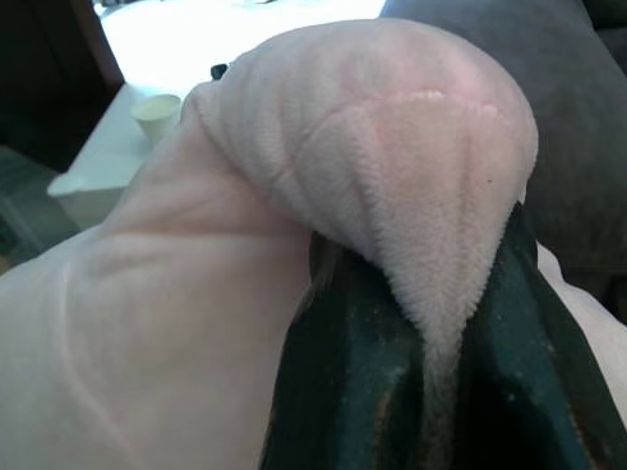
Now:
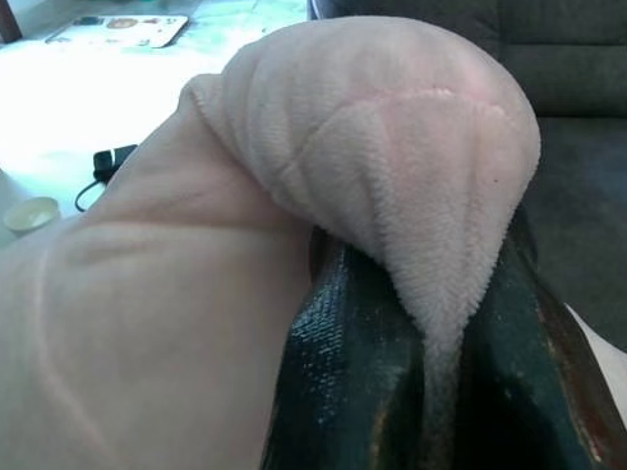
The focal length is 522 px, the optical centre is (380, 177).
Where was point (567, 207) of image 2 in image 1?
out of view
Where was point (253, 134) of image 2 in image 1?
moved
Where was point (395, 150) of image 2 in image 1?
moved
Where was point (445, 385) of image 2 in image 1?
on the gripper
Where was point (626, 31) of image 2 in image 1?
out of view
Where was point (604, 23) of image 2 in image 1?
out of view
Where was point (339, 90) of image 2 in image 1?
moved
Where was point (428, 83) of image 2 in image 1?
moved
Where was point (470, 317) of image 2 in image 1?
on the gripper
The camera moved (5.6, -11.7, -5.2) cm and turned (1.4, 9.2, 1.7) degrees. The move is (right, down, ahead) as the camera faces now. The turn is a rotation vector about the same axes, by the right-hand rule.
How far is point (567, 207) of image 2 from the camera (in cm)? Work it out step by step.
Same point in image 1: out of view, so can't triangulate
Depth ≈ 65.0 cm
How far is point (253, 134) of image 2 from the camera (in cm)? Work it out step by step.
Same point in image 1: it moved, so can't triangulate
Depth ≈ 8.3 cm
